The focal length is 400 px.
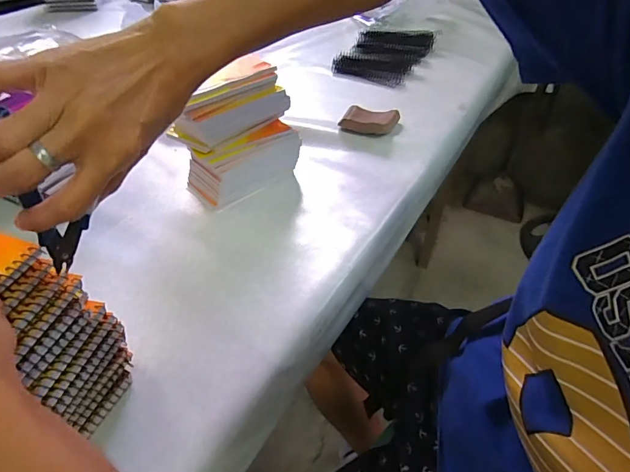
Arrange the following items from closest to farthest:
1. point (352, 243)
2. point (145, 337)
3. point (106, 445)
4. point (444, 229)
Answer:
point (106, 445) → point (145, 337) → point (352, 243) → point (444, 229)

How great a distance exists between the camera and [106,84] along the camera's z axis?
0.22 metres

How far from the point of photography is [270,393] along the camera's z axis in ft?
1.19

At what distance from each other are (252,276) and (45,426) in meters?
0.27

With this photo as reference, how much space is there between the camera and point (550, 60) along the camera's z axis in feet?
0.98

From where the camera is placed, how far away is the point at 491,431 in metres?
0.36

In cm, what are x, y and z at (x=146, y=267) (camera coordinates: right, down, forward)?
(-19.2, 3.6, 45.0)

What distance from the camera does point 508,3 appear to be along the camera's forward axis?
0.27 meters

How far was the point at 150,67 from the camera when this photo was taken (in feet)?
0.78

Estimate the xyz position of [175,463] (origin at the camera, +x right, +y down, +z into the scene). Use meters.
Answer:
(-0.107, 0.174, 0.304)

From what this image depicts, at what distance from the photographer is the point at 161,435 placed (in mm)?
318

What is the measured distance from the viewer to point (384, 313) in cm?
61.7

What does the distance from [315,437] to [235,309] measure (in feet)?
2.90

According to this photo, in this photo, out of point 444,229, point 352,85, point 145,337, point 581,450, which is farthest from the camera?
point 444,229

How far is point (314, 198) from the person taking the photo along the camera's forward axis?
0.54 metres

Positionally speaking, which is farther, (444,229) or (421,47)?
(444,229)

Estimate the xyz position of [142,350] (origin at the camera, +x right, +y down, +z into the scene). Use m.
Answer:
(-0.162, 0.107, 0.371)

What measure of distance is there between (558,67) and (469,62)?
698 mm

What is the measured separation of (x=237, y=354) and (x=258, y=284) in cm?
8.6

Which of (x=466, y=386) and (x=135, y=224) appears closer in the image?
(x=466, y=386)

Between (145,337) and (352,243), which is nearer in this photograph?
(145,337)

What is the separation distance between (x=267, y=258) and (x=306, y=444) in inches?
34.02

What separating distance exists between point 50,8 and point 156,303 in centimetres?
121.9
